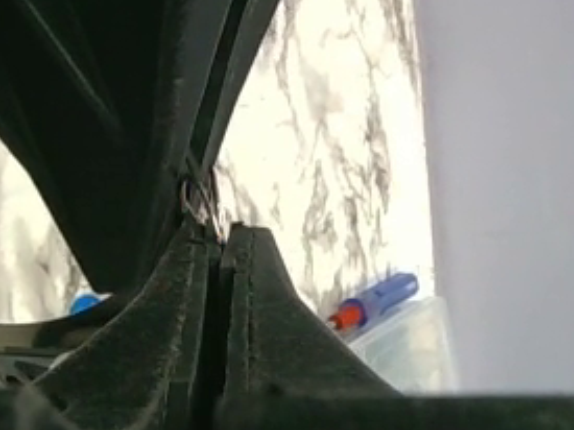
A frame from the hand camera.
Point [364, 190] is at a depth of 684 mm.
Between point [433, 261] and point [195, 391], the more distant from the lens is point [433, 261].
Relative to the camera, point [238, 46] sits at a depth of 142 mm.
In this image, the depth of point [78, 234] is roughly 158 mm.
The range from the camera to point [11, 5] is 134 mm.
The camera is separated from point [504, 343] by 730 mm.
